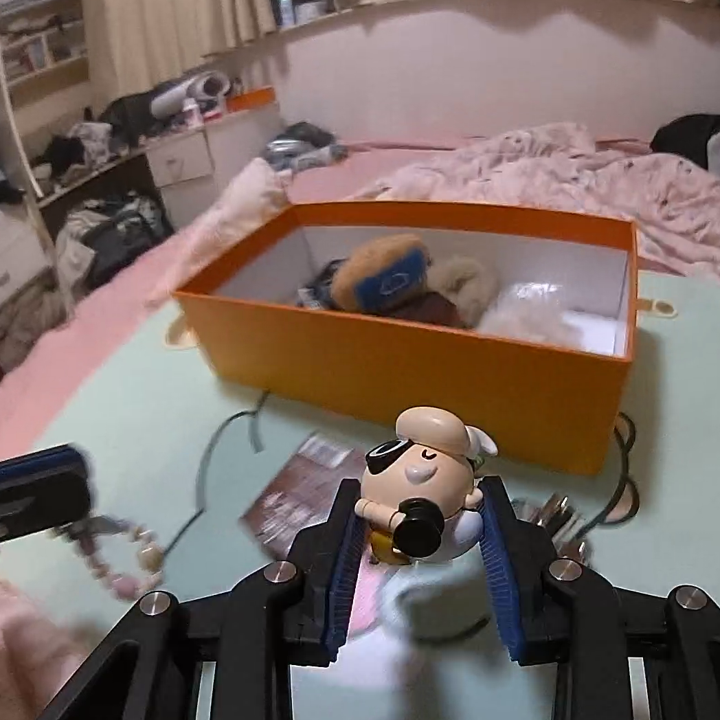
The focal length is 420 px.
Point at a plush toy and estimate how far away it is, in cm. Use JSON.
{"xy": [383, 272], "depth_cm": 19.9}
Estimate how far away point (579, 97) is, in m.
1.016
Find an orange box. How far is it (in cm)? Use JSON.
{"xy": [547, 402], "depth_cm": 14.9}
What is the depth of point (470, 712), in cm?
10.9
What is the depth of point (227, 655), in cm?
5.3
